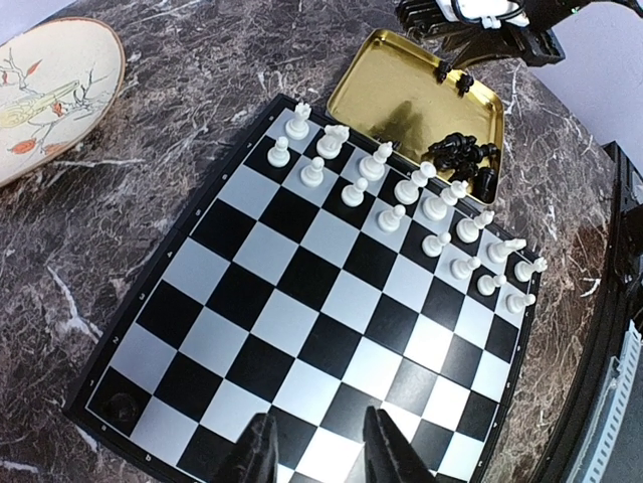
The side-to-side move that centers the gripper on the yellow tray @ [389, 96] is seven centimetres right.
From the hand's current position, the board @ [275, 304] is to the left.
Moving straight along its axis, the tool tip reaches the level of the board after eleven centimetres.
Projected onto the approach axis, the distance from the fingertips to the yellow tray comes to twenty-eight centimetres.
In my own camera frame, to point at the yellow tray I have to go up.
